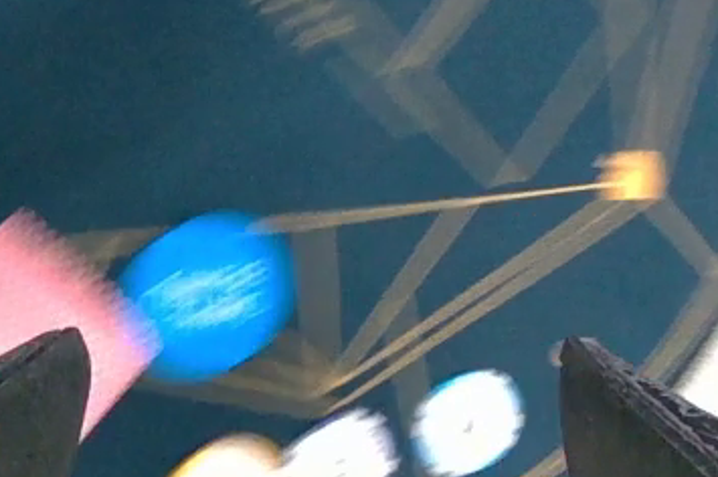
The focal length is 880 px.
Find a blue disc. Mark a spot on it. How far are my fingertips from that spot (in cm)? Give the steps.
Where the fingertips would meet: at (320, 356), depth: about 14.9 cm
Blue disc: at (205, 294), depth: about 27.7 cm
Ahead = object depth - fingertip depth = 27.7 - 14.9 = 12.8 cm
Right of the fingertips: about -4.2 cm
Down from the fingertips: about -0.5 cm
Total distance = sqrt(ahead^2 + right^2 + down^2) = sqrt(12.8^2 + (-4.2)^2 + (-0.5)^2) = 13.5 cm
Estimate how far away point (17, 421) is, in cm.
11.8
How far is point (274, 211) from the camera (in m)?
0.294
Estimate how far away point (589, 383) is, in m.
0.129
